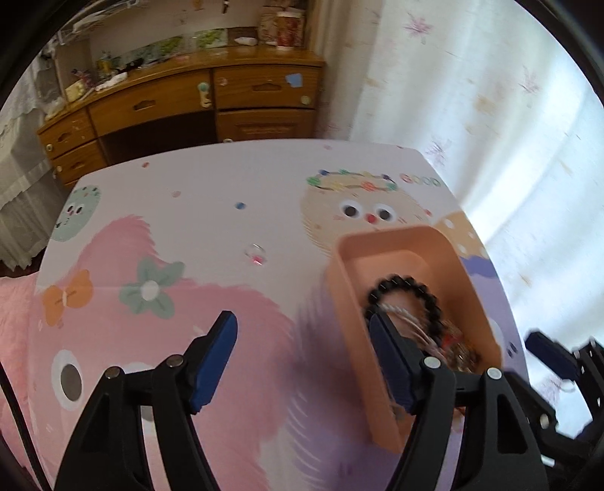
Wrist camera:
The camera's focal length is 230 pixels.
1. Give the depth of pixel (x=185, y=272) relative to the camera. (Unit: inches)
8.2
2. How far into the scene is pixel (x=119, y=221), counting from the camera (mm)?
230
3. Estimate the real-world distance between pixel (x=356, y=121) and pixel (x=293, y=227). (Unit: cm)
34.3
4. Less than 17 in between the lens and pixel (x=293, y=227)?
Yes.
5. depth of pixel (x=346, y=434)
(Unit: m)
0.146
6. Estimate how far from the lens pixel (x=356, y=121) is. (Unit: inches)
17.0
